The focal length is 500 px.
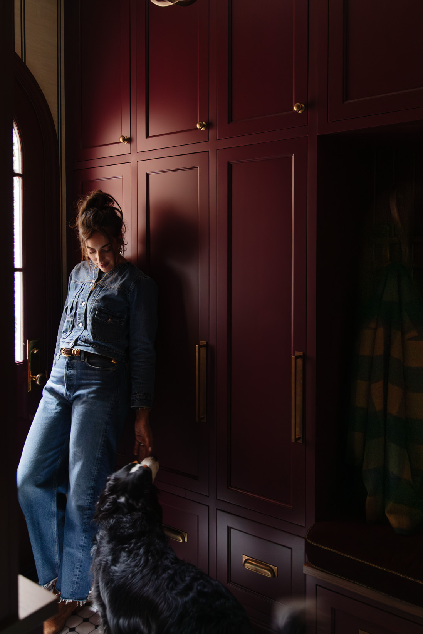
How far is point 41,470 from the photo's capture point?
2059 mm

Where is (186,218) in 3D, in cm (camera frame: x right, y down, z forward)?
(-10, -39, 199)

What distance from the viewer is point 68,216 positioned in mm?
2480

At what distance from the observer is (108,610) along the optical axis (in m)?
1.55

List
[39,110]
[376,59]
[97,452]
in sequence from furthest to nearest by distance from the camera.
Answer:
[39,110]
[97,452]
[376,59]

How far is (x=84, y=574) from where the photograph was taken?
1.98 m

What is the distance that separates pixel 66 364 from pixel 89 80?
1327mm

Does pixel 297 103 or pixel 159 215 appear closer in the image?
pixel 297 103

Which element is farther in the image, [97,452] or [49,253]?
[49,253]

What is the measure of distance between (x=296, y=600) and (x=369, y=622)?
0.89 ft

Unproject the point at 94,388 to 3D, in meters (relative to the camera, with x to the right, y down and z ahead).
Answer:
(-0.46, 0.28, 1.98)

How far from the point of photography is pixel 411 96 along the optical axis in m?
1.45

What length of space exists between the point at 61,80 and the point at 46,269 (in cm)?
93

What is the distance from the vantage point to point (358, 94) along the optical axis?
1547mm

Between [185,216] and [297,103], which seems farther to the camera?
[185,216]

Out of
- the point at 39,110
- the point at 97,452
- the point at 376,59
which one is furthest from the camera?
the point at 39,110

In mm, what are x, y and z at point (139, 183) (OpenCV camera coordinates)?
(-306, -573, 2132)

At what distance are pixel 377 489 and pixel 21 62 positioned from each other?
2.31m

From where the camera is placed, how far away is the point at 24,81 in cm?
227

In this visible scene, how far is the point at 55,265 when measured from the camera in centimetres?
245

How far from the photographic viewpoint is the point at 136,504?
5.26ft

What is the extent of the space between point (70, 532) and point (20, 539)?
51cm

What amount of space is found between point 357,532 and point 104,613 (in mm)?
845
